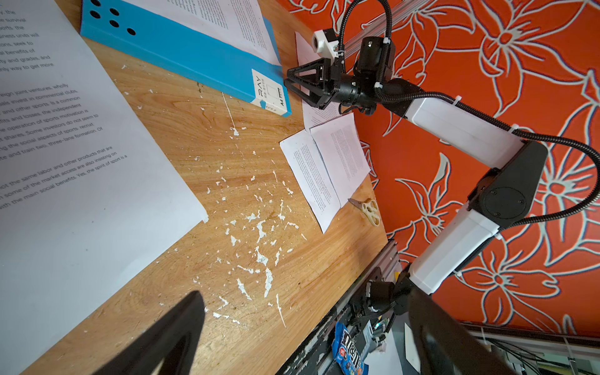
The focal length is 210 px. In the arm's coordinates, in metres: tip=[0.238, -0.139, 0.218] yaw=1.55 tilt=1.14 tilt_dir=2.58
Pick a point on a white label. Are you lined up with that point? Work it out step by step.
White label: pixel (267, 89)
Spot straight below the gripper: (151, 292)
Offset right in the image ≈ 0.102 m
Offset up in the image ≈ 0.327 m
Image right, in the arm's axes = (cos(yaw), sin(yaw)) = (cos(1.55), sin(1.55)) = (0.021, 1.000)
Image up, in the arm's axes = (-sin(yaw), cos(yaw)) = (-1.000, 0.021)
Move = offset right × image right + offset up × image up = 0.102 × (0.021, 1.000) + 0.327 × (-1.000, 0.021) = (-0.325, 0.109) m
New position = tip + move = (0.238, -0.139) + (-0.325, 0.109) = (-0.087, -0.030) m
Length of the move = √((-0.325)² + 0.109²) = 0.343 m
Lined up (within 0.02 m)? 0.343 ≥ 0.02, so no
